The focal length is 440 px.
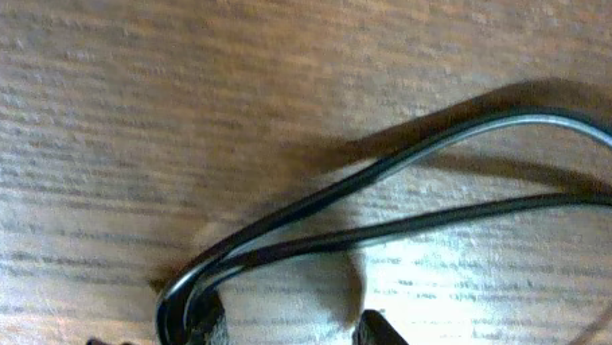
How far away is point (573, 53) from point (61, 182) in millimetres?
94

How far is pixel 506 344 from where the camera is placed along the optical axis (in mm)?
109

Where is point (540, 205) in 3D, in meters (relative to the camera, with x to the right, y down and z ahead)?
(0.048, 0.007, 0.090)

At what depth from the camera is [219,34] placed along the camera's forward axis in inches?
2.74

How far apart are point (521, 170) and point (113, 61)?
3.05 inches

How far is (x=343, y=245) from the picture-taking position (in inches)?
3.52

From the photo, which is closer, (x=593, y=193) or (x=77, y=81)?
(x=77, y=81)

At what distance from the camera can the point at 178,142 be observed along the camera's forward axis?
77 mm

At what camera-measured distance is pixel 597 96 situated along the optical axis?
0.082m

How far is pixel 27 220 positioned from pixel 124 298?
2.4cm

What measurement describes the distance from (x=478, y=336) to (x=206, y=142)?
81 mm

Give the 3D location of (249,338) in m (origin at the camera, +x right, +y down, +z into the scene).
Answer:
(-0.013, 0.038, 0.099)

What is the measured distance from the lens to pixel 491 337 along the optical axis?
4.24 inches

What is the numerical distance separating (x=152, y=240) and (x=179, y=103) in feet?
0.094

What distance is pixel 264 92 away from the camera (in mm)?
74

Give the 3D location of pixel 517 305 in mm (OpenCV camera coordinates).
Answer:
(50, 32, 104)

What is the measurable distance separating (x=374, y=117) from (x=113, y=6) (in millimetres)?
46

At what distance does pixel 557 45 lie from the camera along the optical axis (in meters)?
0.076

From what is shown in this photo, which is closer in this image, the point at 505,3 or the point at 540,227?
the point at 505,3

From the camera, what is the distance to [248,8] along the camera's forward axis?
0.068 m
